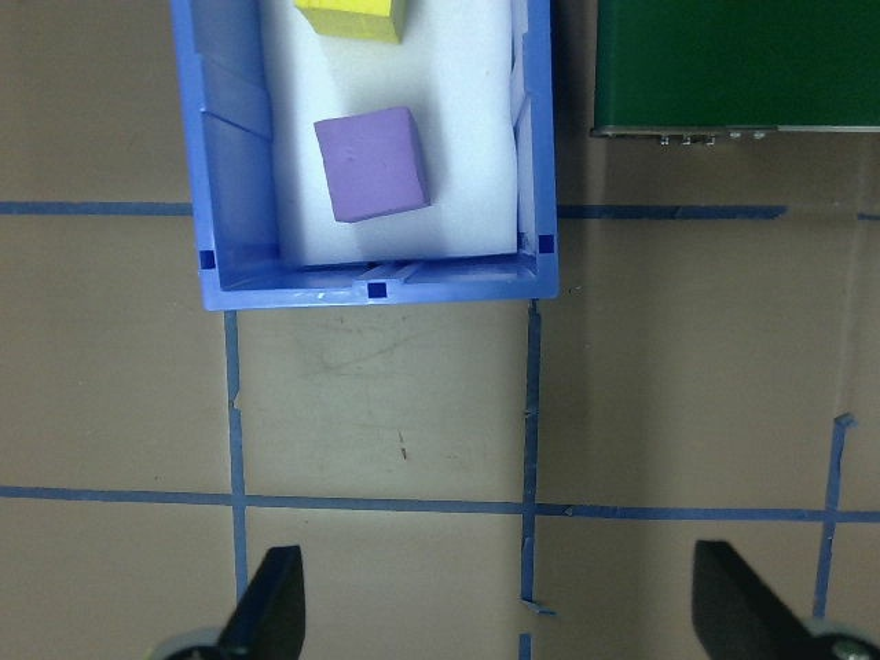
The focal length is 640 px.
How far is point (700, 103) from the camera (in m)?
0.409
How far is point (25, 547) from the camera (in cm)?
57.8
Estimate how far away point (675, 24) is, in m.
0.402
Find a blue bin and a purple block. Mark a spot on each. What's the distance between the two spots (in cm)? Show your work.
Blue bin: at (245, 274), depth ≈ 40.9 cm
Purple block: at (374, 168), depth ≈ 42.0 cm
Difference across the image ≈ 10.8 cm
Depth difference = 42.0 - 40.9 = 1.1 cm
Distance = sqrt(difference across the image^2 + depth difference^2) = sqrt(10.8^2 + 1.1^2) = 10.9 cm
